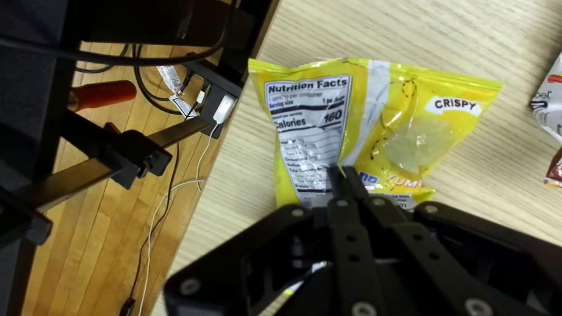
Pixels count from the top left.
how far between pixel x=125, y=238 and the yellow snack bag seen at x=380, y=100
Roughly is fine.

About 1341 mm

Report the depth value at pixel x=407, y=37. Roughly is fine.

About 190 mm

Which one is closer up, the yellow snack bag seen at x=380, y=100 or pixel x=182, y=217?

The yellow snack bag seen at x=380, y=100

